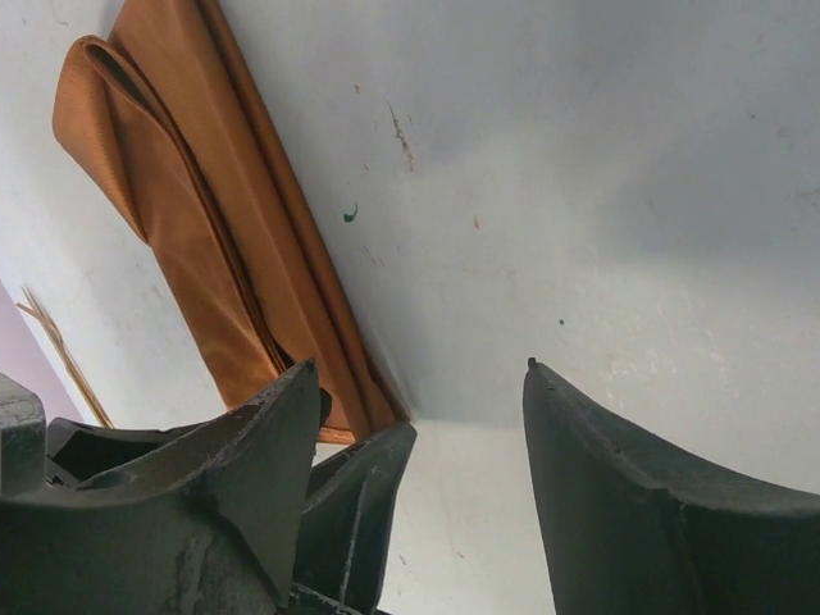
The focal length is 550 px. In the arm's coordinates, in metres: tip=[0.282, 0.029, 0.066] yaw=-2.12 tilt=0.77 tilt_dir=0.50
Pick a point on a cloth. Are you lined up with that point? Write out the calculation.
Cloth: pixel (163, 127)
Where the gripper would land, going straight down: (528, 292)
Gap right in the image ≈ -0.197 m
Gap up in the image ≈ 0.028 m
Image right, in the arm's axes = (cos(yaw), sin(yaw)) = (cos(-2.12), sin(-2.12)) = (-0.522, -0.853)
Image up, in the arm's axes = (-sin(yaw), cos(yaw)) = (0.853, -0.522)
Move = gap right * image right + gap up * image up = -0.197 * (-0.522, -0.853) + 0.028 * (0.853, -0.522) = (0.127, 0.153) m
New position = tip + move = (0.282, 0.029) + (0.127, 0.153) = (0.409, 0.182) m
Distance to move = sqrt(0.127^2 + 0.153^2) = 0.199 m
Lined up (within 0.02 m)? 0.199 >= 0.02, so no
